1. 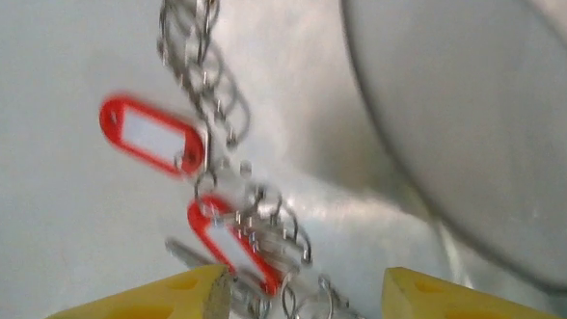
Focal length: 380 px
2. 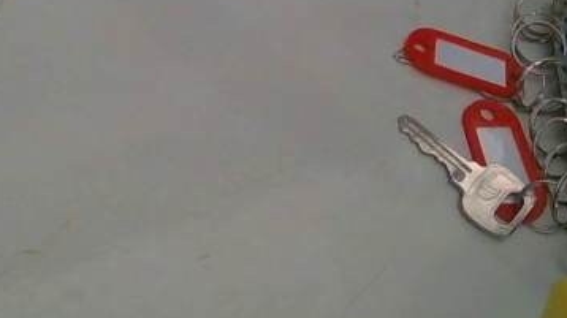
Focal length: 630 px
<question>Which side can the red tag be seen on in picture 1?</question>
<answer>left</answer>
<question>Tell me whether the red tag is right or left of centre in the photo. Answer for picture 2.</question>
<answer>right</answer>
